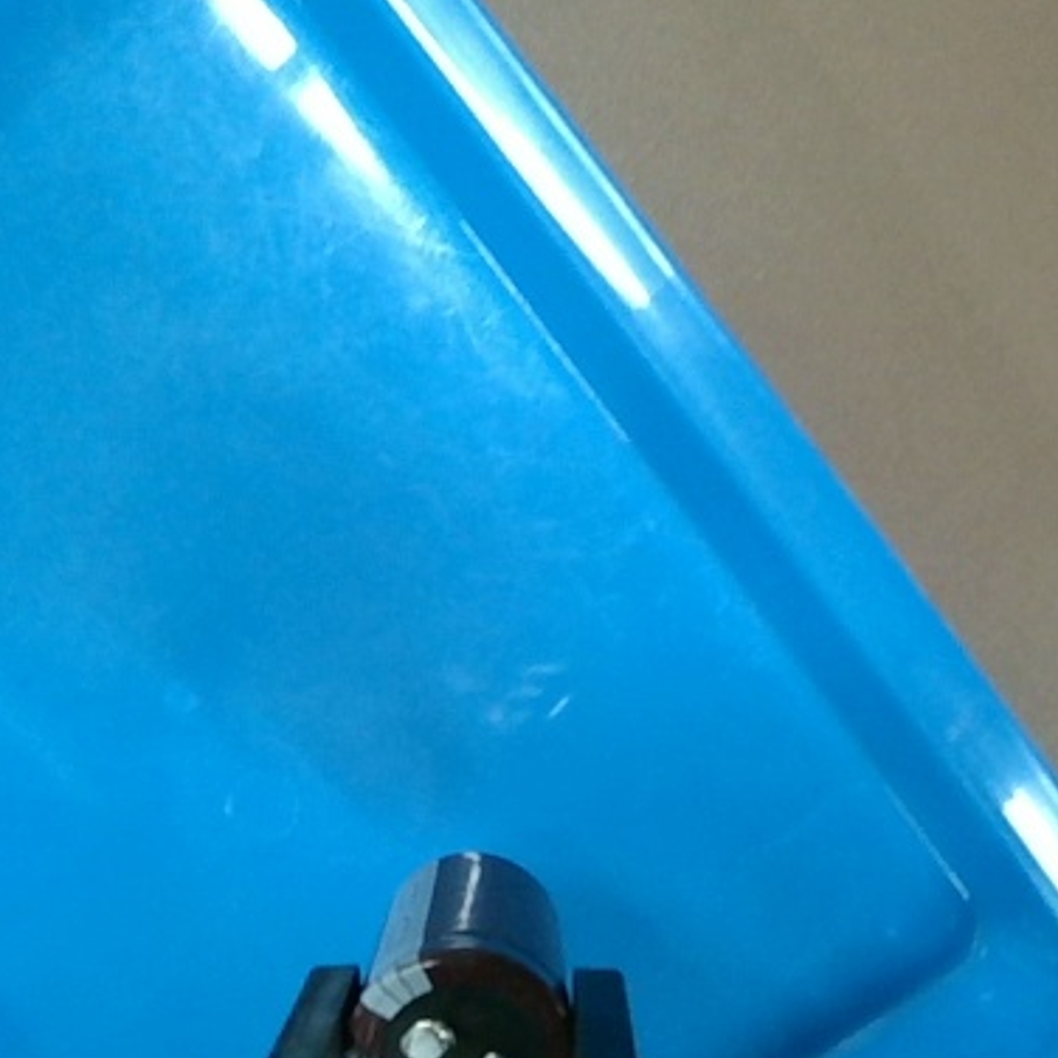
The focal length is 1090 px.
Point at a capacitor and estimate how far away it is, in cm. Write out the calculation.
Pixel: (460, 1011)
Endpoints: (353, 1012), (572, 1012)
Span in pixels = 572 - 353 = 219 px
True span: about 2.8 cm
Depth = focal length * true span / span in pixels = 1090 * 2.8 / 219 = 13.9 cm
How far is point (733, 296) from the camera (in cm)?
21.0
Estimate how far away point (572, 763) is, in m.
0.227
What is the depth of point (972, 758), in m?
0.186
